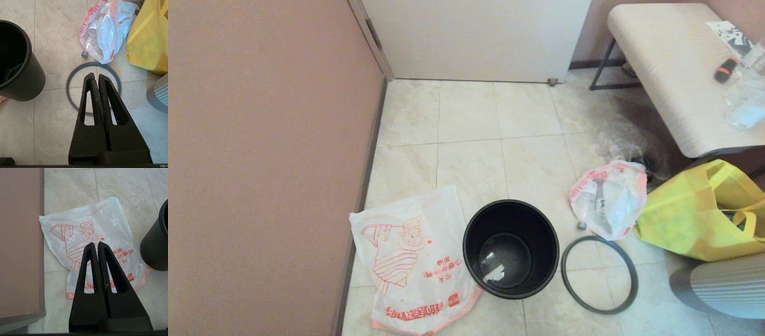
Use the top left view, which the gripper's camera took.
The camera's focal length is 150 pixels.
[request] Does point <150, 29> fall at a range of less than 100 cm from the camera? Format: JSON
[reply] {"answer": true}
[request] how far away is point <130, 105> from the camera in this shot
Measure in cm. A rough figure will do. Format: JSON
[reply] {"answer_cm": 66}
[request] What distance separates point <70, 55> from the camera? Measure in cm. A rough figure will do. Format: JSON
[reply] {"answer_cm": 74}
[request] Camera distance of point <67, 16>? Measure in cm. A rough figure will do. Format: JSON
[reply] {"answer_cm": 80}
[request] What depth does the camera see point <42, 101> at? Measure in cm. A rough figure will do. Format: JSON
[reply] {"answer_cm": 68}
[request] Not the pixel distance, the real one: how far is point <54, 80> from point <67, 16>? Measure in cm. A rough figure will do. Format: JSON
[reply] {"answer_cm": 37}
